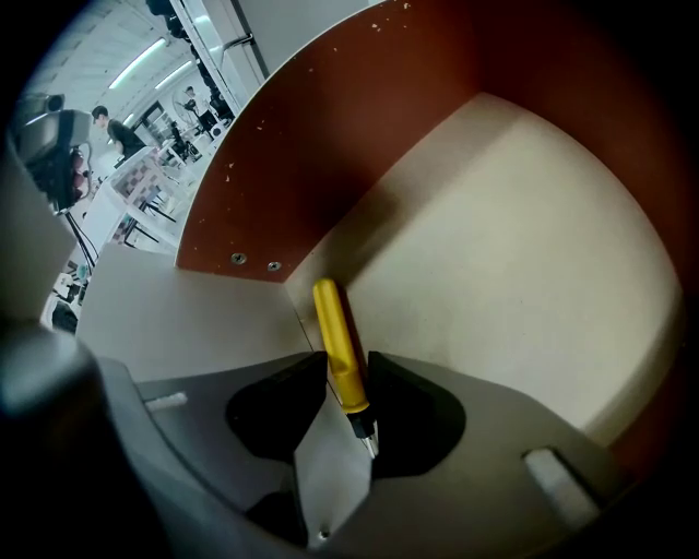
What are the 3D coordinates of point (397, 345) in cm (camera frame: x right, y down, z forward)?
(3.4, 4.9, 10.9)

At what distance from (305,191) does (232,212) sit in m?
0.05

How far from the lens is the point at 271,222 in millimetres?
111

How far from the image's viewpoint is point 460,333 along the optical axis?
0.09m

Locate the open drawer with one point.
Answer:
[524,241]

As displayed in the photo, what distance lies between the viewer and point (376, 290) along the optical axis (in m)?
0.12

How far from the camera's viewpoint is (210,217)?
82 mm

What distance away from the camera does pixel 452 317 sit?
3.70 inches

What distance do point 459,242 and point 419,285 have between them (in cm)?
3.9

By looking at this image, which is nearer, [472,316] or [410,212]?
[472,316]

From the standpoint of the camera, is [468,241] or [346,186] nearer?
[468,241]

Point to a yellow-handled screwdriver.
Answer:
(340, 340)

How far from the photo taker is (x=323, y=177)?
0.338ft

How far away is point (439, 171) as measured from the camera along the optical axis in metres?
0.10

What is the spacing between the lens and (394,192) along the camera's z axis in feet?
0.39

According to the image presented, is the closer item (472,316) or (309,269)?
(472,316)

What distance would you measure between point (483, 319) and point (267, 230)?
15.9 cm

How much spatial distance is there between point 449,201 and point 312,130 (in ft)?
0.32

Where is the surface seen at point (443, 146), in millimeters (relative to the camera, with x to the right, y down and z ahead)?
(75, -102, 100)
